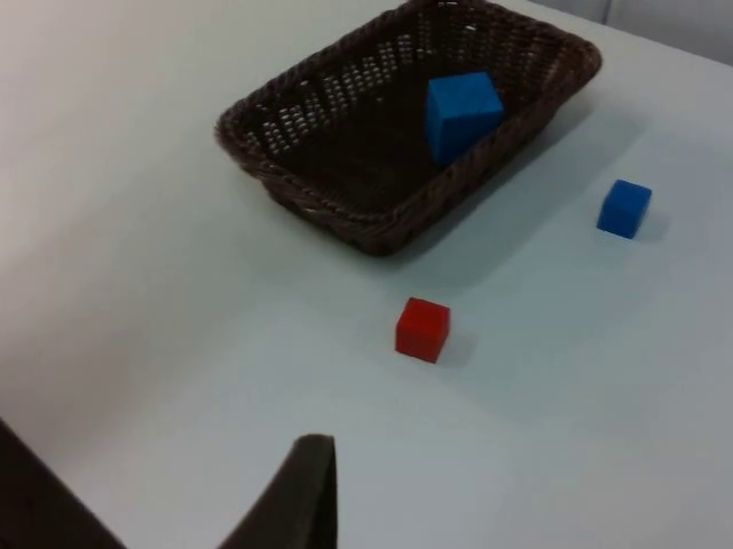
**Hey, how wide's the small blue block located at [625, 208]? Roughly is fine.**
~3 centimetres

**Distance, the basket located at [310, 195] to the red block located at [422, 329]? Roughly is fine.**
~13 centimetres

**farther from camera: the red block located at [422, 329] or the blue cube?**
the blue cube

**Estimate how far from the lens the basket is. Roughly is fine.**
~50 centimetres

